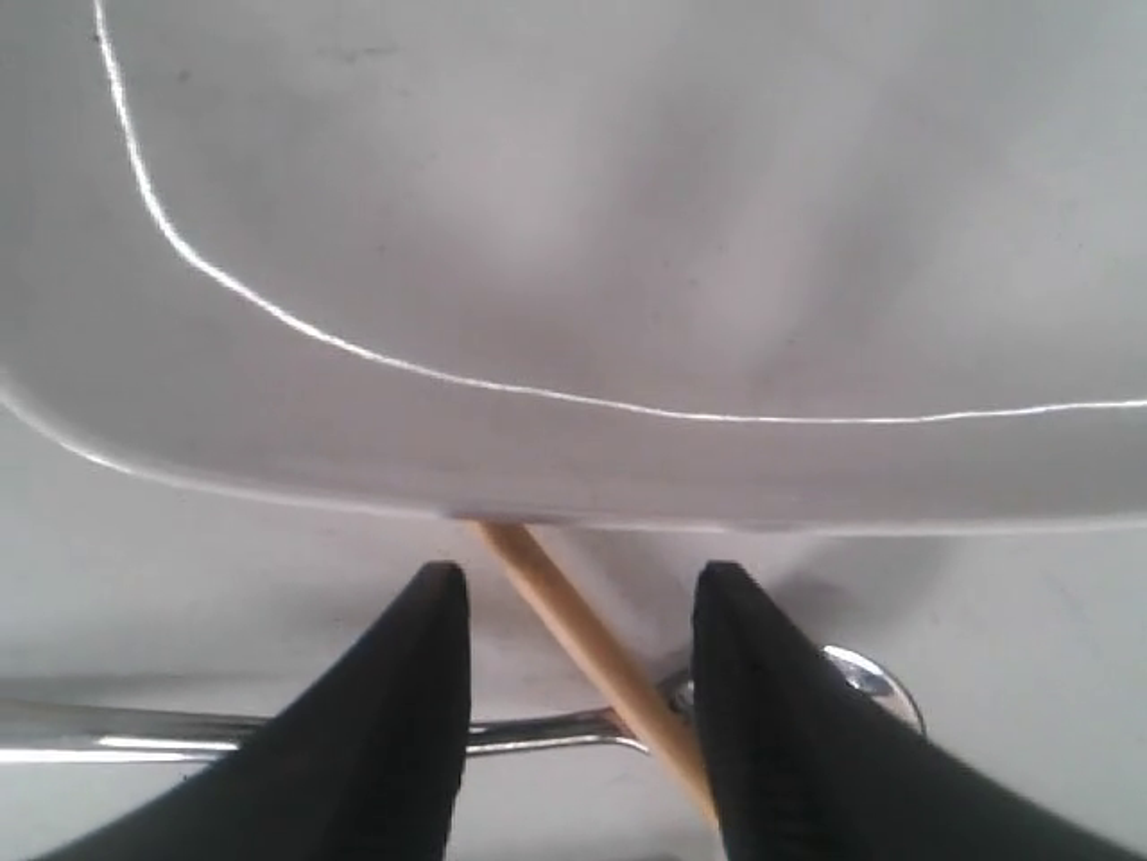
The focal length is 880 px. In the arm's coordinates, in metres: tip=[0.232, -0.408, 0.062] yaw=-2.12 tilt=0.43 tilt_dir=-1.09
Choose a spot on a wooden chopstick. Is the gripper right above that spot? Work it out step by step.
Wooden chopstick: pixel (601, 660)
Spot straight below the gripper: (544, 587)
Offset right in the image ≈ 0.010 m
Offset up in the image ≈ -0.012 m
Image right, in the arm's axes = (cos(yaw), sin(yaw)) = (cos(-2.12), sin(-2.12)) = (-0.522, -0.853)
Image up, in the arm's axes = (-sin(yaw), cos(yaw)) = (0.853, -0.522)
Move = offset right · image right + offset up · image up = 0.010 · (-0.522, -0.853) + (-0.012) · (0.853, -0.522) = (-0.015, -0.002) m
Goal = tip + move = (0.232, -0.408) + (-0.015, -0.002) = (0.217, -0.410) m
Length of the move = √((-0.015)² + (-0.002)²) = 0.015 m
Lined up (within 0.02 m)? 0.015 < 0.02, so yes
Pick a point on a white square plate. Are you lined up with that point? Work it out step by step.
White square plate: pixel (628, 216)
Spot straight below the gripper: (544, 587)
Offset right in the image ≈ 0.015 m
Offset up in the image ≈ 0.062 m
Image right, in the arm's axes = (cos(yaw), sin(yaw)) = (cos(-2.12), sin(-2.12)) = (-0.522, -0.853)
Image up, in the arm's axes = (-sin(yaw), cos(yaw)) = (0.853, -0.522)
Move = offset right · image right + offset up · image up = 0.015 · (-0.522, -0.853) + 0.062 · (0.853, -0.522) = (0.045, -0.045) m
Goal = tip + move = (0.232, -0.408) + (0.045, -0.045) = (0.277, -0.453) m
Length of the move = √(0.045² + (-0.045)²) = 0.064 m
Lined up (within 0.02 m)? 0.064 ≥ 0.02, so no
